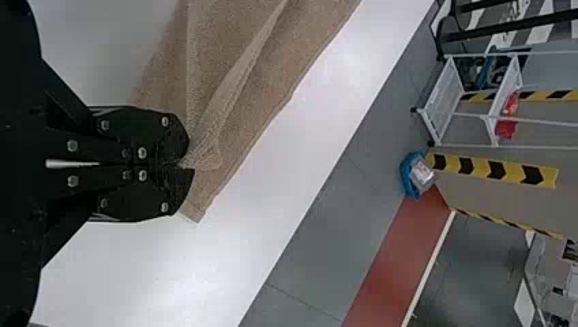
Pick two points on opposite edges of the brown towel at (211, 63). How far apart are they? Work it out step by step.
Real size ≈ 15.4 cm
Edge pixels: (166, 30), (277, 111)
Apparent size = sqrt((277 - 166)^2 + (111 - 30)^2) = 137 px
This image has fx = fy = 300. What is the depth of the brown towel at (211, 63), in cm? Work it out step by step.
Distance = focal length * real size / apparent size = 300 * 15.4 / 137 = 33.7 cm
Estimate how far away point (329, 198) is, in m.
1.673
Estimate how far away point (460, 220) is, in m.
2.983
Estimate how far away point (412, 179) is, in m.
2.080
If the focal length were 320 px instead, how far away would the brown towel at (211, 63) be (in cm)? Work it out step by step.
Distance = focal length * real size / apparent size = 320 * 15.4 / 137 = 36.0 cm
